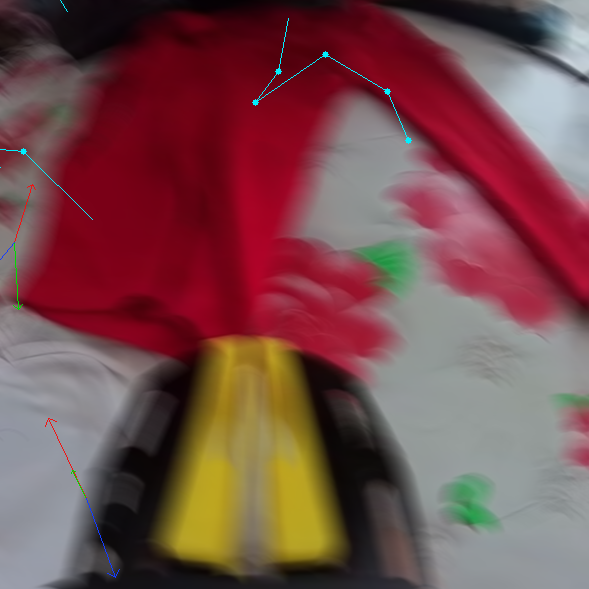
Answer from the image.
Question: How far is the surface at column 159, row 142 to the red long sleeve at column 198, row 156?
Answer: 7 cm

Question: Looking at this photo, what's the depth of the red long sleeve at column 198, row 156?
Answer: 32 cm

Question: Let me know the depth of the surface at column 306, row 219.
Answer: 30 cm

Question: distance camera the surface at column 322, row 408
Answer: 9 cm

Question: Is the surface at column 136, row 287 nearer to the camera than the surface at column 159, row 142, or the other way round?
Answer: the surface at column 136, row 287

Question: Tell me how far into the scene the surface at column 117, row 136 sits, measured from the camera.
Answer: 36 cm

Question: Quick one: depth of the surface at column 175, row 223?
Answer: 29 cm

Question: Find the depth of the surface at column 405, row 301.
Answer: 26 cm

